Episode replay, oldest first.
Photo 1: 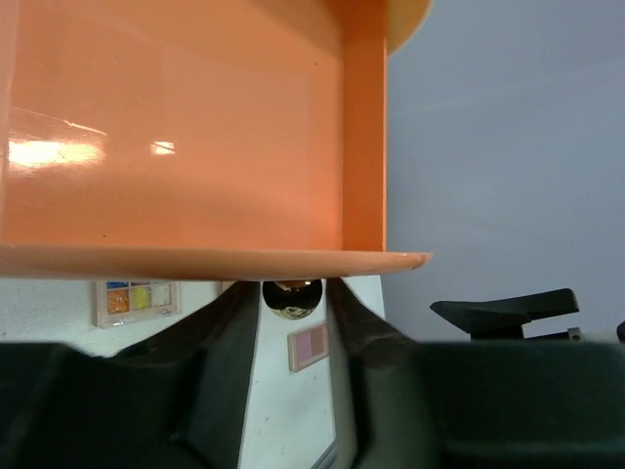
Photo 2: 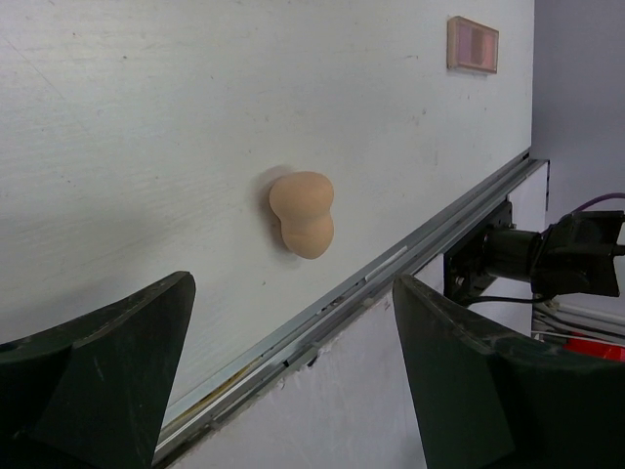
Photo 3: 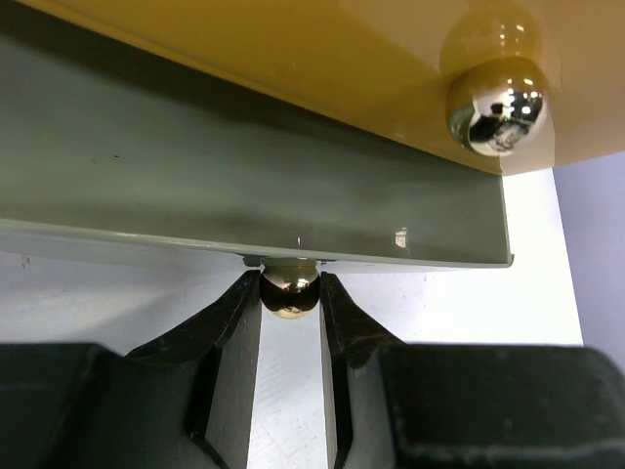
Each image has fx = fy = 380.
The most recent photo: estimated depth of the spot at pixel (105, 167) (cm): 9.7
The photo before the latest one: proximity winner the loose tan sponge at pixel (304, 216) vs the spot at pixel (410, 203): loose tan sponge at pixel (304, 216)
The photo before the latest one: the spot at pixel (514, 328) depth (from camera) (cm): 66.3
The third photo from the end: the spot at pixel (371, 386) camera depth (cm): 6.7
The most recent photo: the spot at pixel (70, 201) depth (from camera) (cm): 9.1
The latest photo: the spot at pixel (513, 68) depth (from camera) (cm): 8.3
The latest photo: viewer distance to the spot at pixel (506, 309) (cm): 39.3
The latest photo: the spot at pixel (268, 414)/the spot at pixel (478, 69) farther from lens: spot at pixel (268, 414)
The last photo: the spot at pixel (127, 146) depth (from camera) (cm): 10.0
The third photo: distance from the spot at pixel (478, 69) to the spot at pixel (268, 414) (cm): 18.2
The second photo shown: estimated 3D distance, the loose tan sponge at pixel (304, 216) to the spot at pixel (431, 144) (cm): 21.2
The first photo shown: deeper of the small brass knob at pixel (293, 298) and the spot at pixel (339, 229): spot at pixel (339, 229)
